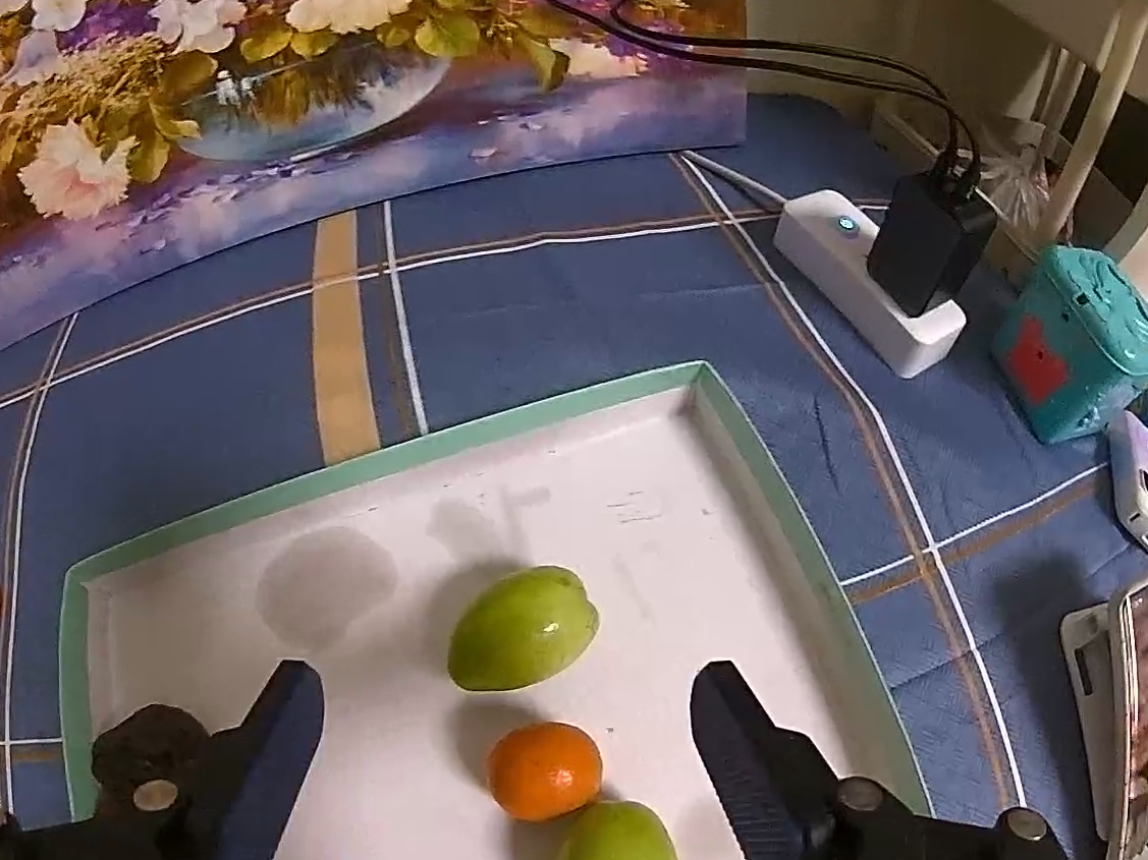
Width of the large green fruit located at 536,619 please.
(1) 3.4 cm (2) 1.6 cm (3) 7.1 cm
1

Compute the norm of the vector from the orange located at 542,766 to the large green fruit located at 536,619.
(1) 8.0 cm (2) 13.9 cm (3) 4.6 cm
3

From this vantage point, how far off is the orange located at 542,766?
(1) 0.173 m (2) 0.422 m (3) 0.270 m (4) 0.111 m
1

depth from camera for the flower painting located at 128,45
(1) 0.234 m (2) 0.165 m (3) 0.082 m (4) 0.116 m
1

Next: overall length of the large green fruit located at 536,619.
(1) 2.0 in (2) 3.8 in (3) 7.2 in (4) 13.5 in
1

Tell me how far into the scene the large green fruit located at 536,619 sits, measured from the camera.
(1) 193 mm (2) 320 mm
1

